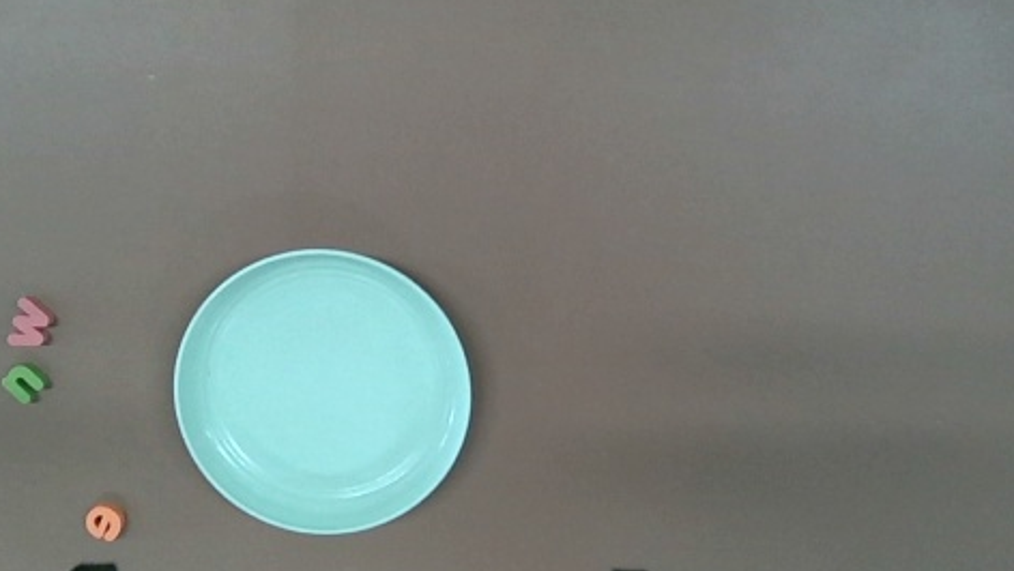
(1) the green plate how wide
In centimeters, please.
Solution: 19.9
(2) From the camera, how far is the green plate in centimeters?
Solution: 57.6
